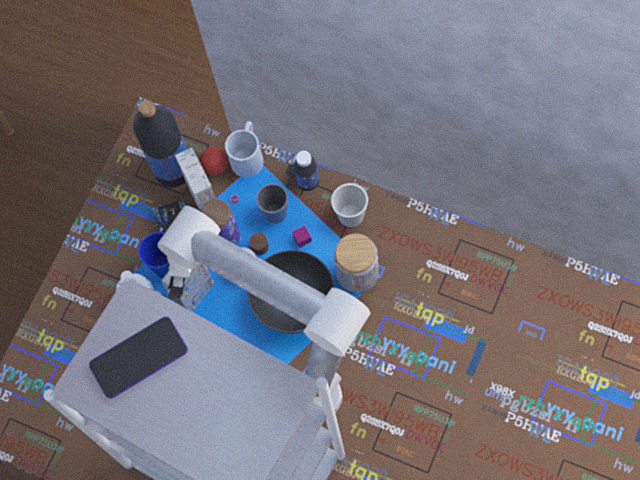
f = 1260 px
- please estimate depth for the jar seen at (356,263)
Measure in m. Format: JSON
- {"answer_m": 2.56}
- How far away from the viewer does the bottle seen at (160,142) sit? Measure in m. Format: JSON
- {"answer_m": 2.58}
- What's the z-distance of the cup seen at (273,202) from the camera? Measure in m. Format: JSON
- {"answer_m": 2.75}
- Is the distance from the camera to the spot at pixel (240,145) greater than the distance to the spot at pixel (638,55)? Format: JSON
- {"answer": true}
- How far does the cup seen at (273,202) sit from the spot at pixel (310,176)? Measure in m. Format: JSON
- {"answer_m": 0.11}
- If I'm looking through this camera, how far away is the spot at pixel (310,176)? Measure in m. Format: JSON
- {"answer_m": 2.70}
- Depth of the spot at pixel (397,296) from the viewer? Measure in m. Format: JSON
- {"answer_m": 2.67}
